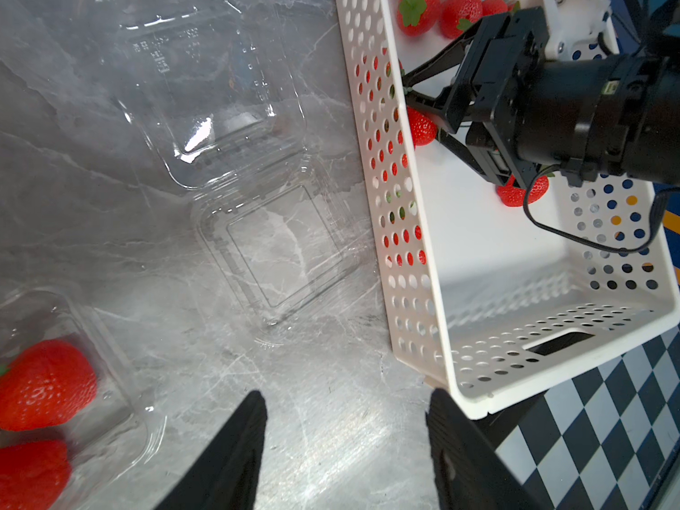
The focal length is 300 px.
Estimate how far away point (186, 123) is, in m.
0.215
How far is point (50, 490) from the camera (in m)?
0.152
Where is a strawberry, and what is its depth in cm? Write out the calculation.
Location: (417, 16)
Opposite edges: (398, 9), (440, 9)
Span in pixels = 440 - 398 = 42 px
Real span ≈ 3.9 cm
Distance = focal length · real span / span in pixels = 300 · 3.9 / 42 = 27.9 cm
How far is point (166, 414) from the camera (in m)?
0.189
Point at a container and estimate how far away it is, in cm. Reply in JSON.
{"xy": [113, 435], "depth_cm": 17.8}
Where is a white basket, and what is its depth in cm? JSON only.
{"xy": [490, 287], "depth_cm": 29.3}
